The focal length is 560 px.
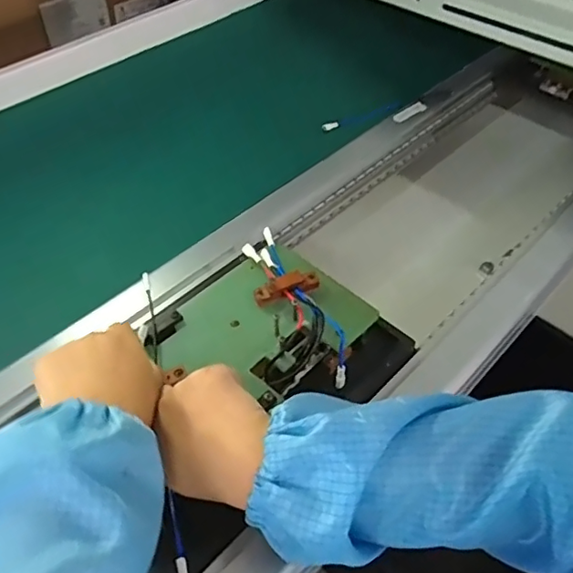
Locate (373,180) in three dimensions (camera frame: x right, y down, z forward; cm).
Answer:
(11.2, -13.7, 72.2)

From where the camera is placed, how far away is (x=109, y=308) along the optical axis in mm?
543

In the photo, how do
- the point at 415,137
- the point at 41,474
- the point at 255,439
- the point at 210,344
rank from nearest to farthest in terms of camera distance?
the point at 41,474
the point at 255,439
the point at 210,344
the point at 415,137

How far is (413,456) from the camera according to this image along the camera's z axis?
1.065 feet

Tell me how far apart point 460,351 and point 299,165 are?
440mm

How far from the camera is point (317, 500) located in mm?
303

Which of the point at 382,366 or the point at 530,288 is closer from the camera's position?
the point at 382,366

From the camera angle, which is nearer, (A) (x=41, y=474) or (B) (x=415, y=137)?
(A) (x=41, y=474)

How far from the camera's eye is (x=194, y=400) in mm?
359

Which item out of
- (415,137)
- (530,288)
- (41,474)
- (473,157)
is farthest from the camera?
(473,157)

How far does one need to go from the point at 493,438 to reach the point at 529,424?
2.4cm

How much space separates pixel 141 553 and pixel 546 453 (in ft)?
0.727

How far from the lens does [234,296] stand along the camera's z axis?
0.540m

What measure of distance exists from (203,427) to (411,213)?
514 millimetres

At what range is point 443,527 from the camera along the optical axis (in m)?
0.319

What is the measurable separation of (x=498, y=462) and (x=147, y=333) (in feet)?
0.931

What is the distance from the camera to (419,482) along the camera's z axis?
321 millimetres

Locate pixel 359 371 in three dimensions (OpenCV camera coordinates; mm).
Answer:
(65, 76, 501)

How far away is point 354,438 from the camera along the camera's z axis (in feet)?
1.002

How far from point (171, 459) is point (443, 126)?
615 millimetres

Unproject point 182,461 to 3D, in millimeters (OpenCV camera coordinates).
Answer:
(-66, 111, 356)

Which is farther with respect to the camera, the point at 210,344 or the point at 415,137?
the point at 415,137

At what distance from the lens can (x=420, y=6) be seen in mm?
736
